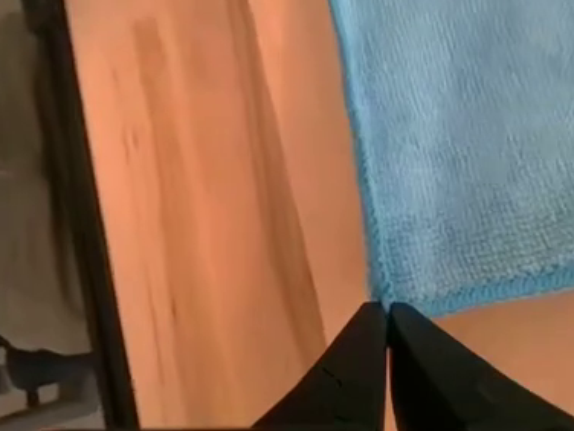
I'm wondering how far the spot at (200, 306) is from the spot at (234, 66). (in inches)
Approximately 3 inches.
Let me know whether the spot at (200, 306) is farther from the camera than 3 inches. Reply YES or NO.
YES.
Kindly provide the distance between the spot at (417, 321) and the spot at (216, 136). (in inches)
Approximately 5 inches.
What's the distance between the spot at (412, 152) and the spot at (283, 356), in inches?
Approximately 3 inches.
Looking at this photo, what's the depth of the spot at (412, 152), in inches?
Approximately 5 inches.
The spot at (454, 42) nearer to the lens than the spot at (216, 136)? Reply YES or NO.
YES.
